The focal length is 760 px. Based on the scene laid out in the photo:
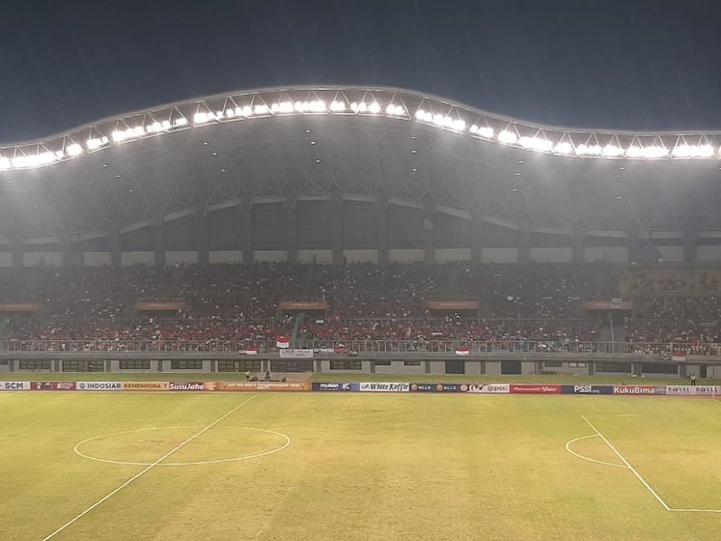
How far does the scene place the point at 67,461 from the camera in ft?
101

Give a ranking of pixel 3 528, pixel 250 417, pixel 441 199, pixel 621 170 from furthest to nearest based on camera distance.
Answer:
pixel 441 199, pixel 621 170, pixel 250 417, pixel 3 528

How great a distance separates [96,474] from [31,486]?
247 centimetres

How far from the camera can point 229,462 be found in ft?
100

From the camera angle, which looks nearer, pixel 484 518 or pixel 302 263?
pixel 484 518

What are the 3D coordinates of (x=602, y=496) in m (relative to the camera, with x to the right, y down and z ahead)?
(8.00, 7.46, 25.74)

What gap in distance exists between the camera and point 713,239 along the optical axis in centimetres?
7387

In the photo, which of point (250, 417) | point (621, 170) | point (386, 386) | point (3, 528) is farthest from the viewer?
point (621, 170)

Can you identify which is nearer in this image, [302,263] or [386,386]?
[386,386]

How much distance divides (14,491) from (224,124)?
35002 mm

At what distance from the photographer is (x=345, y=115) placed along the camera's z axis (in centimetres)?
5387

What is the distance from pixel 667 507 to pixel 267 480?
13.3 m

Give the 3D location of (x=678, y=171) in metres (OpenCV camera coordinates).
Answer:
(24.98, -7.80, 61.63)

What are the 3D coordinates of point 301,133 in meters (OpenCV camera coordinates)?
(-4.58, -10.60, 59.02)

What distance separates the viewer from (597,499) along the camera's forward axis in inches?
994

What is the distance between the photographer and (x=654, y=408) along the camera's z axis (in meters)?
45.9

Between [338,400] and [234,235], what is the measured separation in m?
32.3

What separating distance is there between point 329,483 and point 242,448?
7347 millimetres

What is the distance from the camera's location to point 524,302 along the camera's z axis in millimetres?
69061

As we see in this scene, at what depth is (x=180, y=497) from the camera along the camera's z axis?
25184mm

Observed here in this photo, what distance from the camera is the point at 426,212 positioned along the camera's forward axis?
75169mm

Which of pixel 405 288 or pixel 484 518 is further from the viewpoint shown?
pixel 405 288

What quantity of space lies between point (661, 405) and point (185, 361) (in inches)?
1461
